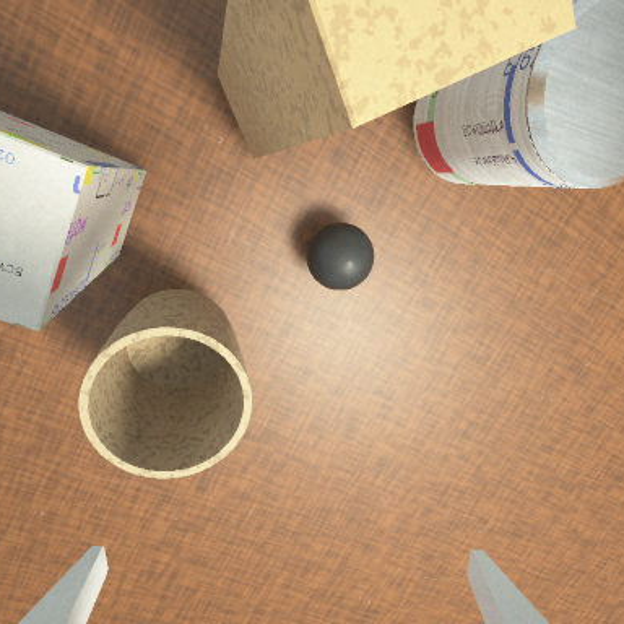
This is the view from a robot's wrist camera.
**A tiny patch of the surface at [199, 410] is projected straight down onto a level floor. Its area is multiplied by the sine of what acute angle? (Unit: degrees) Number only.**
3

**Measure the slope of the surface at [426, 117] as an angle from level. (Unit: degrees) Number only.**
90

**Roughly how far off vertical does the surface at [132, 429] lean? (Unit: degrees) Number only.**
1

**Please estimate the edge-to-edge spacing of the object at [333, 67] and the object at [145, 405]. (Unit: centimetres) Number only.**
8.2

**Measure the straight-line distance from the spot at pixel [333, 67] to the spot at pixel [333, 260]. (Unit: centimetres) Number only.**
16.9

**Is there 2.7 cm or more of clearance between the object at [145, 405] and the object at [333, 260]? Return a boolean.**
true

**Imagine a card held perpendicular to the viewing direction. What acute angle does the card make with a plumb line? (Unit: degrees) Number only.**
69

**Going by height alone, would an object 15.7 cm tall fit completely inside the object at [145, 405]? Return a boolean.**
false

